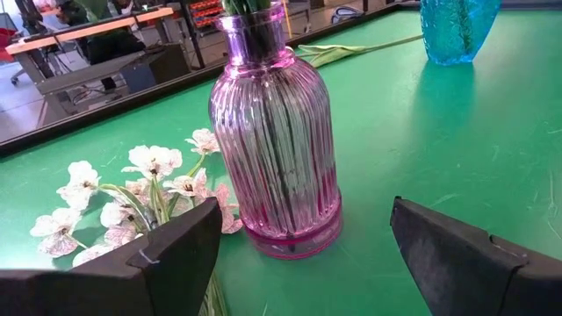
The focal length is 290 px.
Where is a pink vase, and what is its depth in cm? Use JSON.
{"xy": [270, 100], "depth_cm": 12.8}
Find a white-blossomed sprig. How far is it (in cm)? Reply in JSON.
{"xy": [147, 203], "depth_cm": 18.5}
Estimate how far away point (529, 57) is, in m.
0.338
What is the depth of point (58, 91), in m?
2.375
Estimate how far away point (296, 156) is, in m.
0.140
